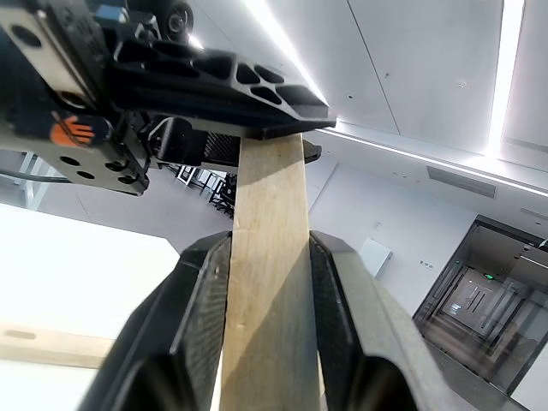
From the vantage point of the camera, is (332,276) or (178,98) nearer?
(332,276)

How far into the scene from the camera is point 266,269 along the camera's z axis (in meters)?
0.088

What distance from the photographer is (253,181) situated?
106 millimetres

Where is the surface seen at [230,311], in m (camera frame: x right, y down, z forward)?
(-0.013, 0.028, 0.081)

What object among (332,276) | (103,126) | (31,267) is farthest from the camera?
(31,267)

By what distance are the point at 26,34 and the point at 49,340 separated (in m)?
0.384

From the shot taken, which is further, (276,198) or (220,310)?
(276,198)

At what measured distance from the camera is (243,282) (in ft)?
0.281

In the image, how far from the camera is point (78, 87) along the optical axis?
0.081 metres

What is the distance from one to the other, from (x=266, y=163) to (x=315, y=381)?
79 mm

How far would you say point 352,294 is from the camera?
6.2 centimetres

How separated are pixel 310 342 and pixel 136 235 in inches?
31.20

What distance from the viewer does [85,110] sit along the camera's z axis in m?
0.089

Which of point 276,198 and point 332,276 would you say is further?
point 276,198

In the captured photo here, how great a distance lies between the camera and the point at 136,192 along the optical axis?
13.9cm

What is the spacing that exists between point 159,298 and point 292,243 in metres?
0.048

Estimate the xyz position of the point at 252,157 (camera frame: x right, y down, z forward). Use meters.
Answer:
(-0.009, -0.027, 0.111)

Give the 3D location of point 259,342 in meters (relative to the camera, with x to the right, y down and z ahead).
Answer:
(-0.004, 0.036, 0.077)

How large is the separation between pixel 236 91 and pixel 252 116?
0.034ft

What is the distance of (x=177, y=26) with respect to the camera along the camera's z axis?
136 millimetres

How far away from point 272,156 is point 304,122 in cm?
1.9

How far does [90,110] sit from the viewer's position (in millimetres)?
89

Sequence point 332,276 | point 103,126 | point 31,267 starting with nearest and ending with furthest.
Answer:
point 332,276 < point 103,126 < point 31,267
